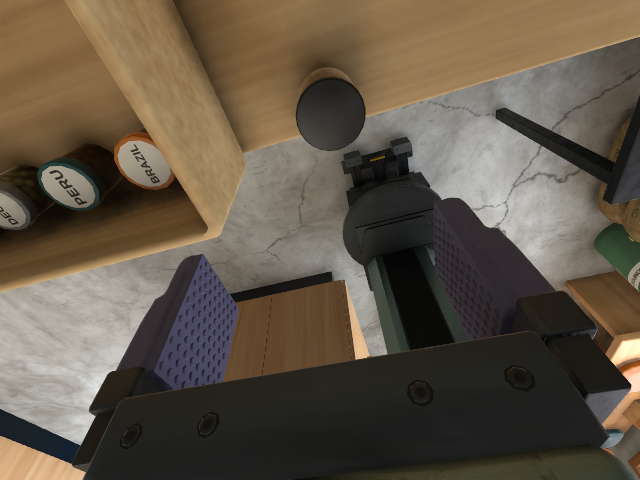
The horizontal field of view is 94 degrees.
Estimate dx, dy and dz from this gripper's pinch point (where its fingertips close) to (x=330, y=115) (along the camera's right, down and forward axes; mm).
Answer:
(7, -111, 113)

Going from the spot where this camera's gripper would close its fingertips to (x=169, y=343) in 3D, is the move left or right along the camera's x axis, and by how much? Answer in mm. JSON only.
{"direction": "left", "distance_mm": 49}

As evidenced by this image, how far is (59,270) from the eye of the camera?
0.249 m

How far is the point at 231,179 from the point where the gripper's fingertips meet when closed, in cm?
17.5

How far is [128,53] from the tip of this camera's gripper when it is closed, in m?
0.163

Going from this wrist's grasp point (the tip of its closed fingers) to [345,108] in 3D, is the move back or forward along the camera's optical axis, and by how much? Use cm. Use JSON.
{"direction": "forward", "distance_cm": 11.0}

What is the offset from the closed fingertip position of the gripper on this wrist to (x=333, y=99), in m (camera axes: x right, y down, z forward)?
(0.009, -0.121, 0.106)

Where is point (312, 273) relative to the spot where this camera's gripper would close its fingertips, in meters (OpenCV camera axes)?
(-0.044, 0.180, 1.558)

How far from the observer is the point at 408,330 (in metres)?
0.975

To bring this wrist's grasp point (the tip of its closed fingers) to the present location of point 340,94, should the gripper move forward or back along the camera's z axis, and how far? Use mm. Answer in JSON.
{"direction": "forward", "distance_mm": 104}

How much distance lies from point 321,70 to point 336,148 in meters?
0.071

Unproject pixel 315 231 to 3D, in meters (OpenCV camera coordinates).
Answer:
(-0.023, -0.043, 1.509)

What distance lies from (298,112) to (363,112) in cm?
5.3

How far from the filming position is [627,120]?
117.5 centimetres

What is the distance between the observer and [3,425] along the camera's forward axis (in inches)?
100.53

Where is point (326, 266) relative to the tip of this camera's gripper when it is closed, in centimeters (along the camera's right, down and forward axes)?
(3.4, 13.8, 152.8)

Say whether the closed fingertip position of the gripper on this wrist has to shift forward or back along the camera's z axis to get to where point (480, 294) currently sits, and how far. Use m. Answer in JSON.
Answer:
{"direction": "back", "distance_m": 0.046}

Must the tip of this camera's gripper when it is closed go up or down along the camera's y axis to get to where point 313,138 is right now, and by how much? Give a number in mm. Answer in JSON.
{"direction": "up", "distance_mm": 96}

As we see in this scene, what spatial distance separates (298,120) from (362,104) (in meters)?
0.053

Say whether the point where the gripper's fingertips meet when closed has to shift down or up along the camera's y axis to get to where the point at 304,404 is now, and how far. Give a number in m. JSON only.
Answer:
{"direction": "down", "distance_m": 0.023}
